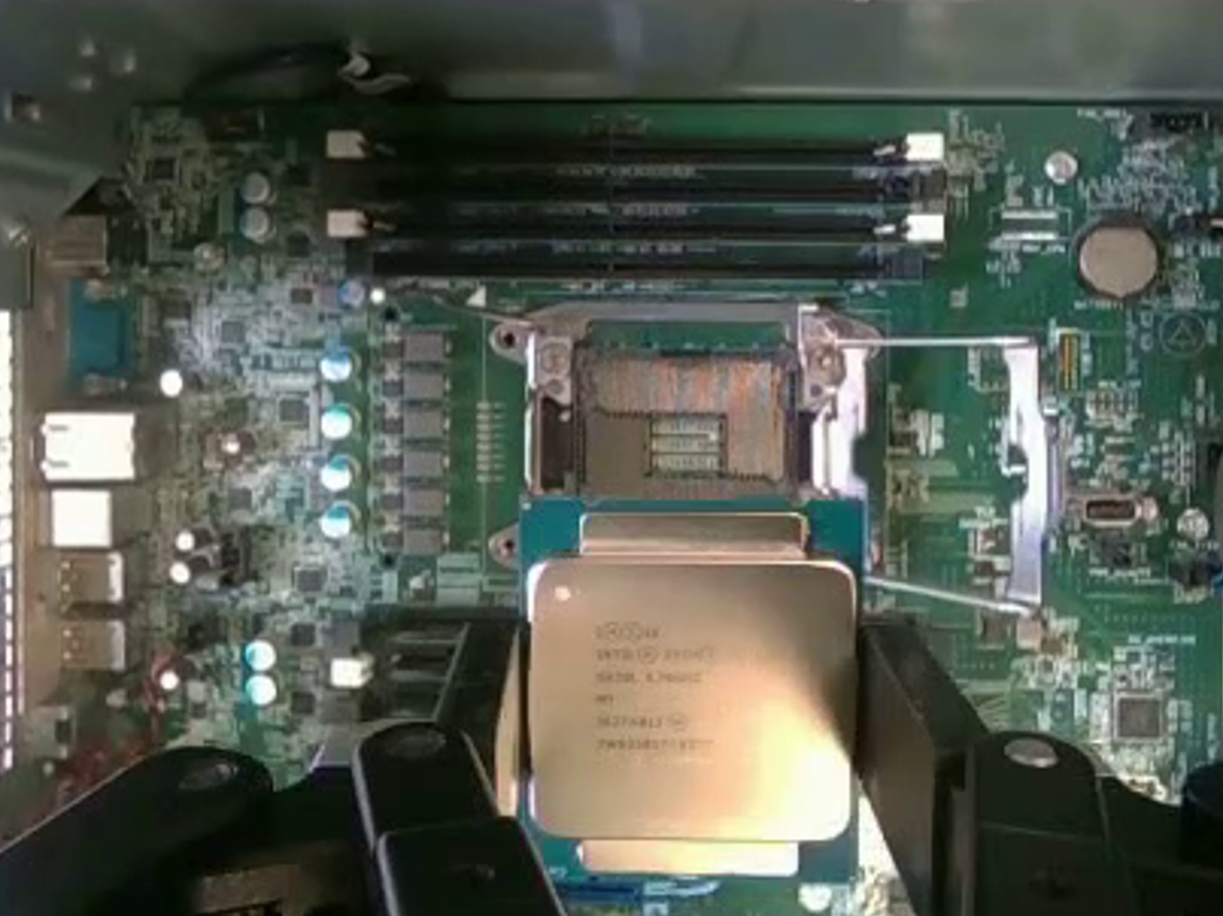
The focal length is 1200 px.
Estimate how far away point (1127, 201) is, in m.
0.314
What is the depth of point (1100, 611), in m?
0.314
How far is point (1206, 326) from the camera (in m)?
0.313
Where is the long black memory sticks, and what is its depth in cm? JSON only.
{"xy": [620, 201], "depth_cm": 31.7}
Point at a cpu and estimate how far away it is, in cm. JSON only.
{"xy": [690, 696], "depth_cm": 14.1}
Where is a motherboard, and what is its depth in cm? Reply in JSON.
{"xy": [226, 492], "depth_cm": 32.4}
